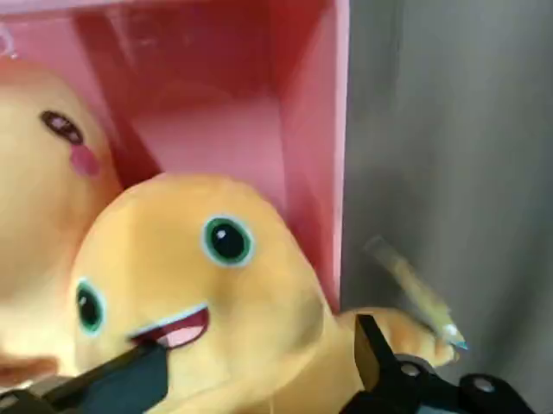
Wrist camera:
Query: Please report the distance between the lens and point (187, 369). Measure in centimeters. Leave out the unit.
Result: 12.4
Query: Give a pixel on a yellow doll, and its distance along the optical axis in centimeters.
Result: (200, 285), 12.4 centimetres
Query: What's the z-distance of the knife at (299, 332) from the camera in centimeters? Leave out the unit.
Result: not in view
